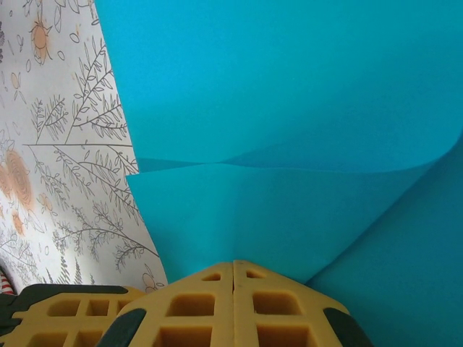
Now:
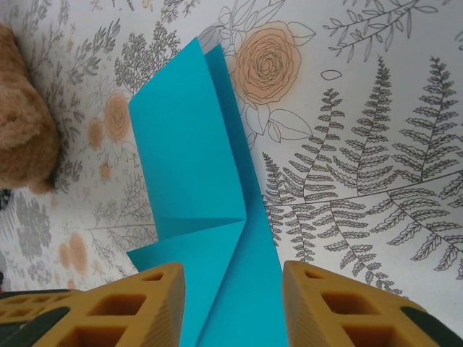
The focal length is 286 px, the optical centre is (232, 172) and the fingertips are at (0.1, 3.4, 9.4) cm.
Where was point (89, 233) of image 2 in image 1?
[29, 151]
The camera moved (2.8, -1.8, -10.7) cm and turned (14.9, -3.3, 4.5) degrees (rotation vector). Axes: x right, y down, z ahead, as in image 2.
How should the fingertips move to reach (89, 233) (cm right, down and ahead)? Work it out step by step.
Same point in image 1: (29, 151)
Lens distortion: small
With the camera's turn undone = (29, 151) rotated by (-14.9, 3.3, -4.5) degrees = (51, 241)
Disparity in x = 51 - 89 = -38 px
Pixels from centre = 51 - 232 = -181 px
Depth = (focal length · move right - pixels from centre · move ahead) / disparity = (286 · 2.8 - (-181) · (-10.7)) / (-38) = (800.8 - 1936.7) / (-38) = -1135.9 / (-38) = 29.9 cm
Right of the camera = (x - centre x) · depth / focal length = (89 - 232) · 29.9 / 286 = -14.9 cm
Down from the camera = (y - centre y) · depth / focal length = (233 - 172) · 29.9 / 286 = 6.4 cm
Offset = (right, down, depth) - fingertips = (-14.9, 6.4, 29.9) - (0.1, 3.4, 9.4) = (-15.0, 3.0, 20.5) cm
Between the fingers? no
